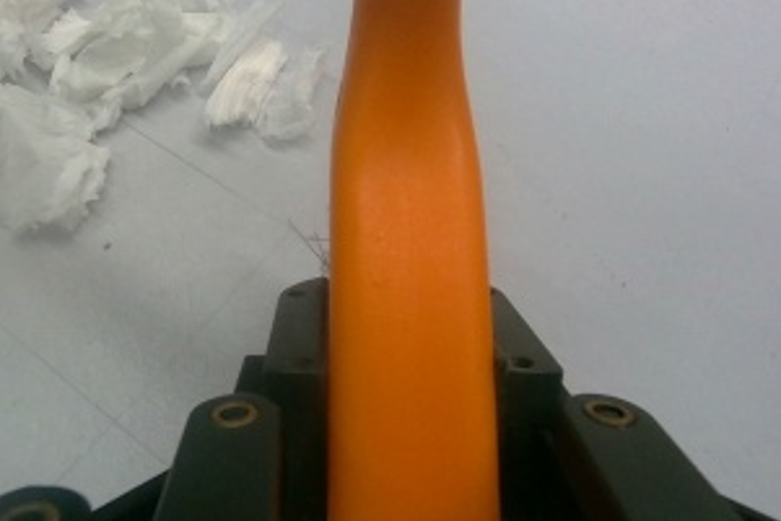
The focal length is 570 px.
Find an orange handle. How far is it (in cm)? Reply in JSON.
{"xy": [411, 358], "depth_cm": 7.6}
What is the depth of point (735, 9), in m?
0.29
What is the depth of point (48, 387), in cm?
18.3
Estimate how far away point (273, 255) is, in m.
0.21
